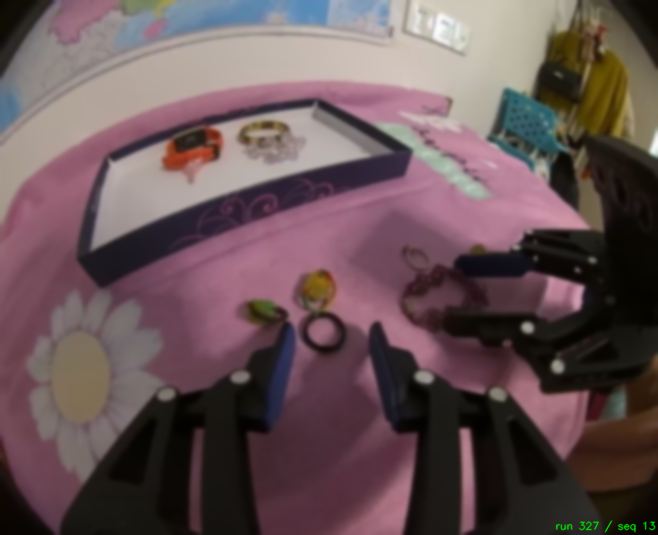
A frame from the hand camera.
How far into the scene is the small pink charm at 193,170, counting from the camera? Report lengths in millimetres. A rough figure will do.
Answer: 209 mm
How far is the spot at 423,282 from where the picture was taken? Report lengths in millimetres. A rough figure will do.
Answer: 160 mm
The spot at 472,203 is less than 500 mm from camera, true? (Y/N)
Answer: Y
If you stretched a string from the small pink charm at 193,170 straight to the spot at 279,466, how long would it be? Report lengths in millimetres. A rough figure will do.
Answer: 248 mm
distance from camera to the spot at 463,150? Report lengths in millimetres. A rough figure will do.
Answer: 333 mm
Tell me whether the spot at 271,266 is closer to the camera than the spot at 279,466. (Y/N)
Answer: N
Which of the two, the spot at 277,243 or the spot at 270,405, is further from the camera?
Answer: The spot at 277,243
